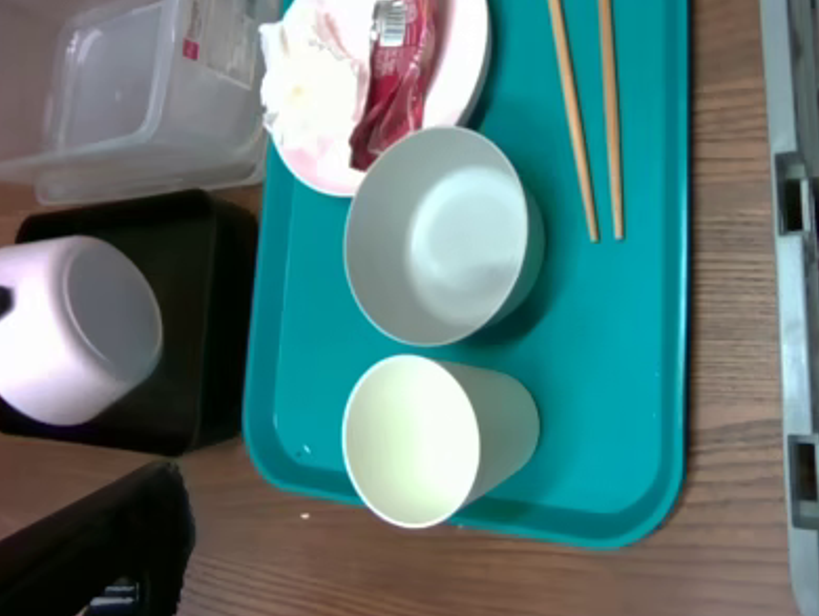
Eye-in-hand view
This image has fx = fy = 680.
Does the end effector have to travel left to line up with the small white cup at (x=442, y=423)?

yep

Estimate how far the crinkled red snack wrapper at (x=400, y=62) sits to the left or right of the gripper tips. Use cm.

7.5 cm left

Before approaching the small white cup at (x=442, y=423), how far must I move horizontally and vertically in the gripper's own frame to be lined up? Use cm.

3.3 cm left; 12.7 cm down

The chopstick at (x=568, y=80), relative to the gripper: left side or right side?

right

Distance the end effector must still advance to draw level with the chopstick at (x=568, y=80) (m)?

0.322 m

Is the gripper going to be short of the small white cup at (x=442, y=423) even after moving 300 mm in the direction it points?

nope

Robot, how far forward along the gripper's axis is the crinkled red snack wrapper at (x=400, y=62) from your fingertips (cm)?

37.5 cm

